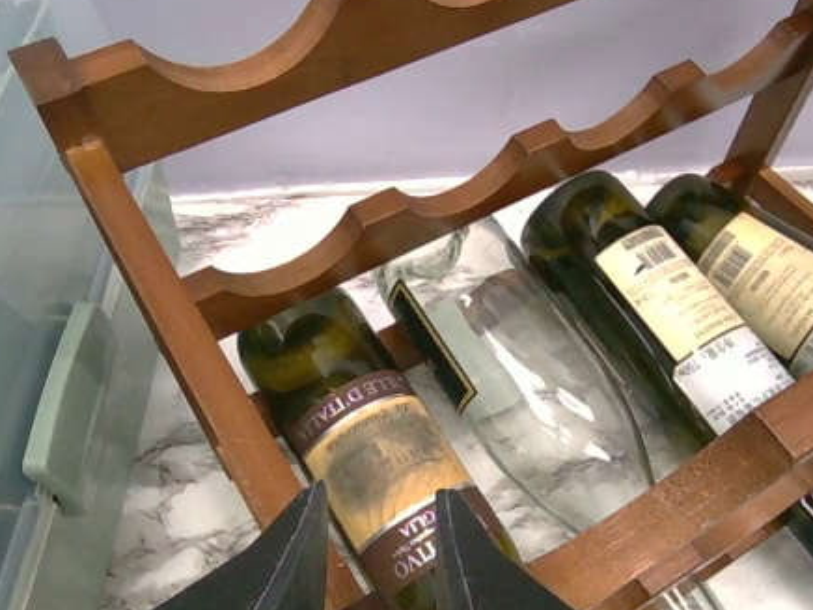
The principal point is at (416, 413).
[request] How far is the wine bottle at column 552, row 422 from the closed-fingertip point along each camera axis (x right, y down, z forward)? Report x, y, z in centimeters, measured from the fingertips.
[reply] (8.1, -1.4, 24.9)
